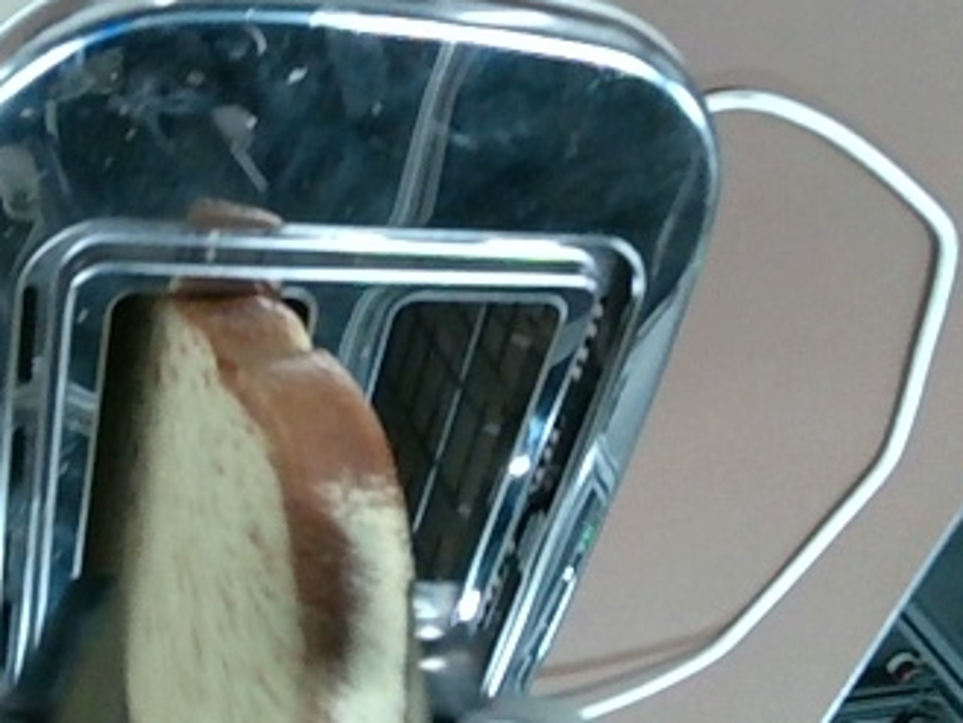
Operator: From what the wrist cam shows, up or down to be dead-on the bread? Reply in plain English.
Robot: Shift up.
